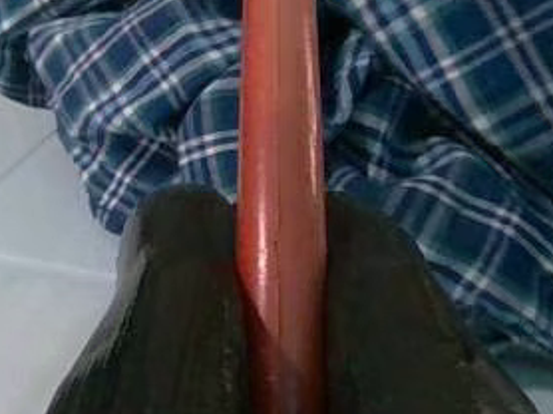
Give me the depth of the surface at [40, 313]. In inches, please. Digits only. 9.1
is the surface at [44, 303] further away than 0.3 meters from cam Nope.
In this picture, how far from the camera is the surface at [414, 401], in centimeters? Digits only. 6.2
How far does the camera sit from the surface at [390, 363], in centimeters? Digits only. 6.5
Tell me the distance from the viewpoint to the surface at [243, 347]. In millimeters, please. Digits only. 68
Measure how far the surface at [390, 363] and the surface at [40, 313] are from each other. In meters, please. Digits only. 0.184
